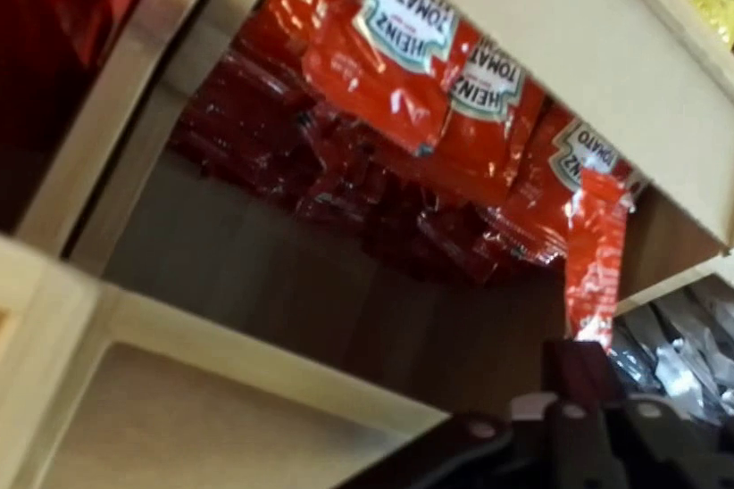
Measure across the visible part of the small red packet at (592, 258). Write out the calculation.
Physical size: about 1.6 cm
Edges: (567, 255), (620, 262)
Size in pixels = sqrt((620 - 567)^2 + (262 - 255)^2) = 53 px
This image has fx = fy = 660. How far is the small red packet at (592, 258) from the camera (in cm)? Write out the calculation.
Depth = focal length * physical size / size in pixels = 660 * 1.6 / 53 = 19.9 cm
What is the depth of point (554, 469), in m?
0.101
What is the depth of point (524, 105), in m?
0.176
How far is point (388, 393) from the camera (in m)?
0.127
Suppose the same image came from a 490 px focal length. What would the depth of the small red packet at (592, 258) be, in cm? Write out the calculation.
Depth = focal length * physical size / size in pixels = 490 * 1.6 / 53 = 14.8 cm
